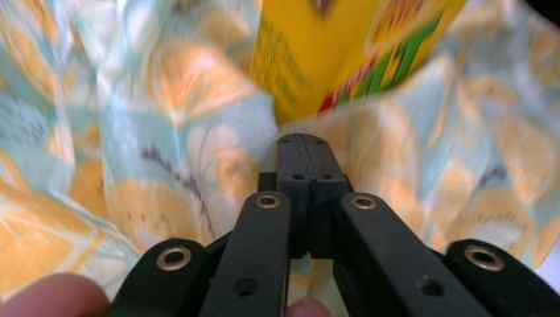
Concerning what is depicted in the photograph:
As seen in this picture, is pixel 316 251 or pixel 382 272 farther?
pixel 316 251

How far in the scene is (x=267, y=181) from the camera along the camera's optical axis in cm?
9.5

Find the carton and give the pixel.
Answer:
(330, 45)

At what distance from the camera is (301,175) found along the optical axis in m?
0.086

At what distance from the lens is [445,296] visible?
0.152ft

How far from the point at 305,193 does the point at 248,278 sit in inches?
1.41

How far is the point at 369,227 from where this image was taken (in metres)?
0.065

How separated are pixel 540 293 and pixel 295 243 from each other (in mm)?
54

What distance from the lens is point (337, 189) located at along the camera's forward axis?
0.272ft

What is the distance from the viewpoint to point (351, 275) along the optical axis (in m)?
0.073

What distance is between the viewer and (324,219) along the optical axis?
84 millimetres

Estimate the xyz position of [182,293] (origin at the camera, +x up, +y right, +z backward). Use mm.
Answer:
(-24, -17, -51)

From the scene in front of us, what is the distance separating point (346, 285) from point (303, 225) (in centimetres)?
2.0

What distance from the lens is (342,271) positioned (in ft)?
0.248

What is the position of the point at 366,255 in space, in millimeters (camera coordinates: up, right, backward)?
(-20, 18, -60)

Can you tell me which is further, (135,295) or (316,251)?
(316,251)

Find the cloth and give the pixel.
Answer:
[164,99]
